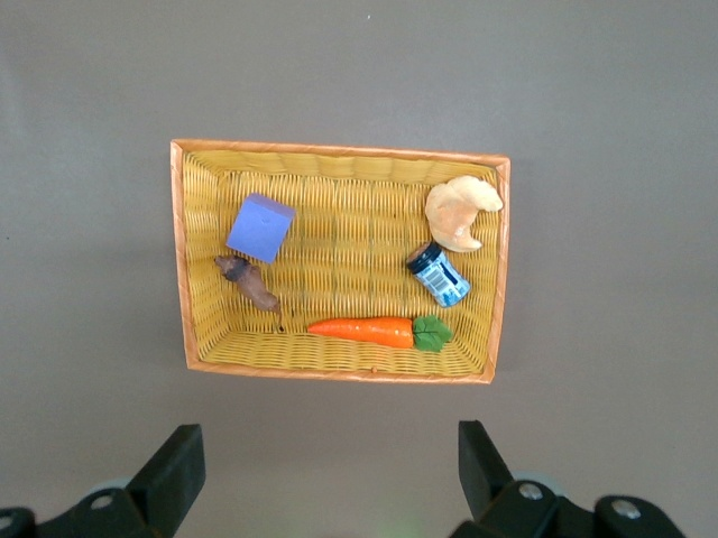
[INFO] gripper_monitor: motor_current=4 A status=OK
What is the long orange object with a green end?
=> It is a carrot, apparently an artificial one.
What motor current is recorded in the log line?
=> 4 A
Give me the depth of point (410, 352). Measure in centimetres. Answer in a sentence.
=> Point (410, 352) lies at roughly 57.9 centimeters from the camera.
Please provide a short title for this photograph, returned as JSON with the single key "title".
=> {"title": "Assorted Small Items Viewed from Above"}
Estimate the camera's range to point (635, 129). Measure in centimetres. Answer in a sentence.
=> Point (635, 129) sits 55.2 centimeters from the camera.
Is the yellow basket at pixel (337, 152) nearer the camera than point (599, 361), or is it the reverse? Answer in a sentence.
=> Out of the yellow basket at pixel (337, 152) and point (599, 361), closest to the camera is the yellow basket at pixel (337, 152).
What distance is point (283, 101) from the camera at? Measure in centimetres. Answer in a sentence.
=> The range from the camera to point (283, 101) is 54.7 centimeters.
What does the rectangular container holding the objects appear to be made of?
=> It appears to be made of woven wicker or a similar material.
